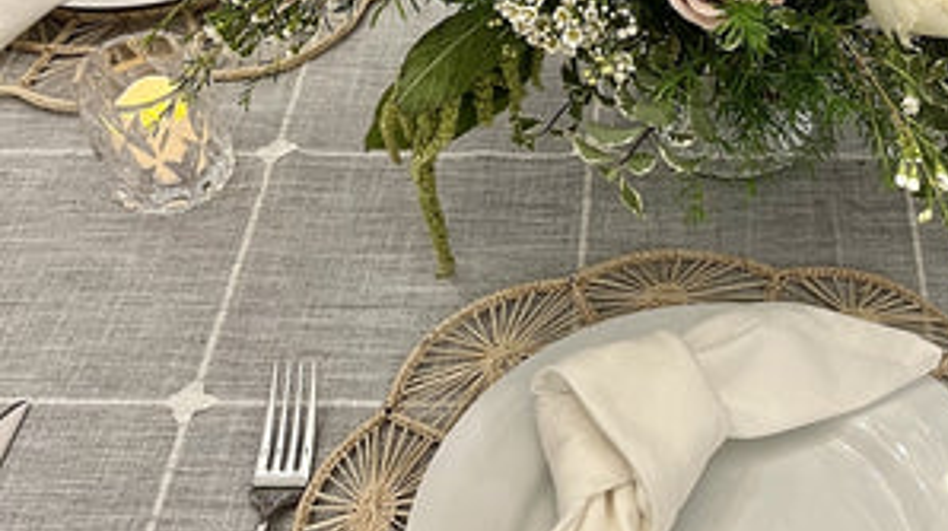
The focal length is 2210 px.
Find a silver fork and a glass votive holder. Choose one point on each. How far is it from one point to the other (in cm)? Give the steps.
Silver fork: at (268, 503), depth ≈ 95.0 cm
Glass votive holder: at (151, 125), depth ≈ 108.8 cm
Difference in the image plane ≈ 18.7 cm
Depth difference = 108.8 − 95.0 = 13.8 cm
Straight-line distance = √(difference in the image plane² + depth difference²) = √(18.7² + 13.8²) = 23.2 cm
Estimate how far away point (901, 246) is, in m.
1.09
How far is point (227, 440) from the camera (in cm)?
98.8
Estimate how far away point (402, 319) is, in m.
1.04
